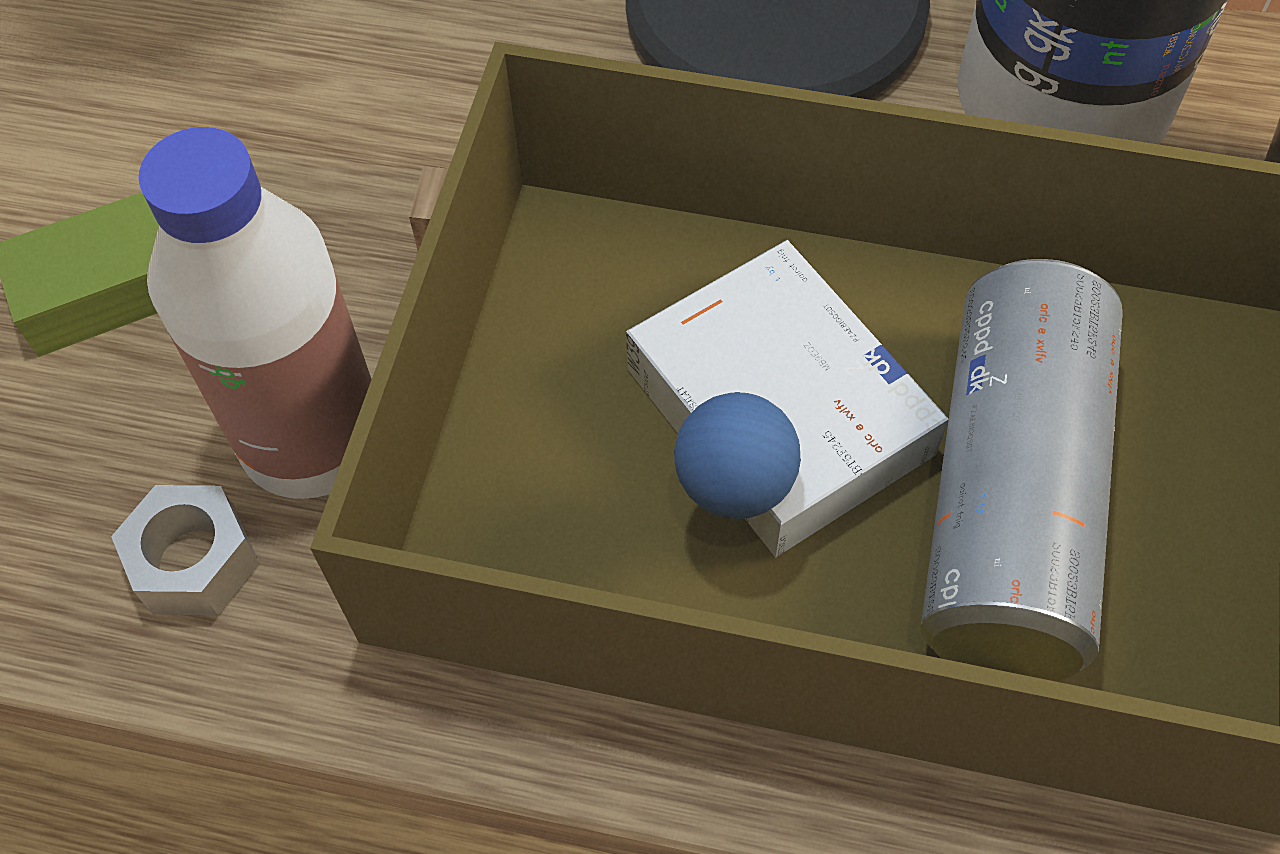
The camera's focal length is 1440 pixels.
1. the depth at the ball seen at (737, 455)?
Approximately 43.4 centimetres.
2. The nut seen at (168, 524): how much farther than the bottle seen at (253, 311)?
The nut seen at (168, 524) sits 7.6 centimetres further back.
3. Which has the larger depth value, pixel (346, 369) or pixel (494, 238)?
Pixel (494, 238) is the farther one.
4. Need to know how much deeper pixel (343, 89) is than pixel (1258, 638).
That's about 12.7 centimetres.
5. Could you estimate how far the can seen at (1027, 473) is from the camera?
Roughly 44.1 centimetres.
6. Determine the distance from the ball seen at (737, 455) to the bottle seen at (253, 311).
Roughly 14.8 centimetres in a straight line.
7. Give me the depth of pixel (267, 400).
I'd estimate 44.6 centimetres.
